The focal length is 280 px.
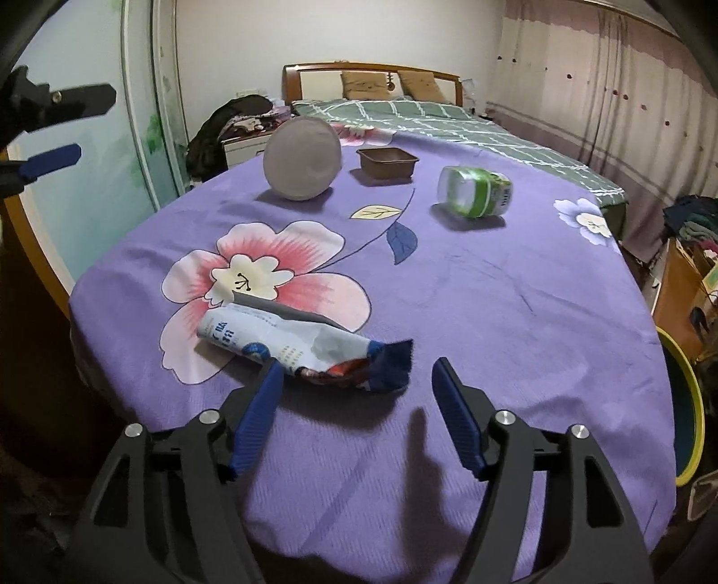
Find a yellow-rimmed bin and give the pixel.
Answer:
(685, 404)

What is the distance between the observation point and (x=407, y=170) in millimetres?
329

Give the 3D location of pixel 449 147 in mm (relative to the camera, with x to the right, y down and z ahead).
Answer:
(166, -260, 423)

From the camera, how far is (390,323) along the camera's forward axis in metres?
0.168

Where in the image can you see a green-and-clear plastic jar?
(476, 191)

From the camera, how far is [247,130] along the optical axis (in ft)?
5.270

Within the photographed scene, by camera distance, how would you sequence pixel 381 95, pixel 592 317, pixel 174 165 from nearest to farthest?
pixel 592 317 < pixel 174 165 < pixel 381 95

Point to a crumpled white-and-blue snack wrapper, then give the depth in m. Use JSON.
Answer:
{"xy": [296, 346], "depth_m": 0.133}

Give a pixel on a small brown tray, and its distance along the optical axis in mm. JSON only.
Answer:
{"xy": [388, 164], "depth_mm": 313}

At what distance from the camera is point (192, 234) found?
0.799 feet

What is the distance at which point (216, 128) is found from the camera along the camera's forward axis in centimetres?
156.7

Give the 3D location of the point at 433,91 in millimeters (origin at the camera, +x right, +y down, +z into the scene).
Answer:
(758, -1984, 2098)

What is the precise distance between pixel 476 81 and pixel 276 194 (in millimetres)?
3527

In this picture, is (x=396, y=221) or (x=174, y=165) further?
(x=174, y=165)

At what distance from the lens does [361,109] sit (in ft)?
5.745

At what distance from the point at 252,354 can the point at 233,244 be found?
0.443 ft

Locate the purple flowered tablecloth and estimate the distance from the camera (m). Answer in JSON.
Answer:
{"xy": [494, 292], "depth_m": 0.189}

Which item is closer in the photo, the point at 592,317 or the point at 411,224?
the point at 592,317

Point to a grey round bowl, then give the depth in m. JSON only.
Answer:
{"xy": [303, 157], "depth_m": 0.261}

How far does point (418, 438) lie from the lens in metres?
0.116

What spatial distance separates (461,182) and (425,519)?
270mm

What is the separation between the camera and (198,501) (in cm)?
4.1

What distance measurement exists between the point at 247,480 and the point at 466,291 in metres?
0.180
